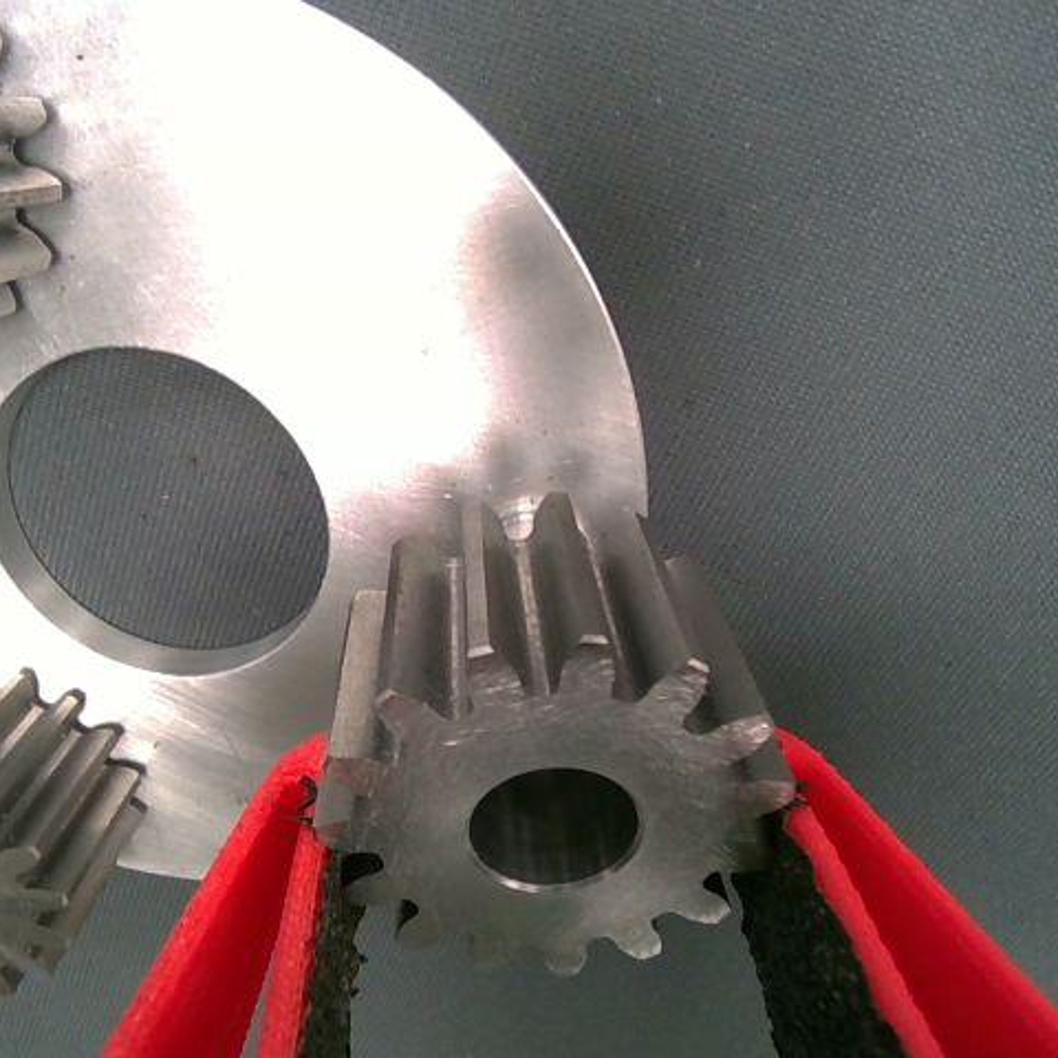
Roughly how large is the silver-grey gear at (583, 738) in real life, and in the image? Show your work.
Actual span ≈ 4.0 cm
Endpoints: (339, 696), (787, 774)
Apparent span = √((787 − 339)² + (774 − 696)²) = 455 px
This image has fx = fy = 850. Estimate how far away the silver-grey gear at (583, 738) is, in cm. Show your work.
Distance from the camera = focal length × actual span ÷ apparent span = 850 × 4.0 ÷ 455 = 7.5 cm
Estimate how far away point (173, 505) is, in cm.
12.3
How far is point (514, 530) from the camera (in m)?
0.110
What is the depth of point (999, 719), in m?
0.131
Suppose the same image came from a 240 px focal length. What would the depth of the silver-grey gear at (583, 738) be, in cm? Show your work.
Distance from the camera = focal length × actual span ÷ apparent span = 240 × 4.0 ÷ 455 = 2.1 cm
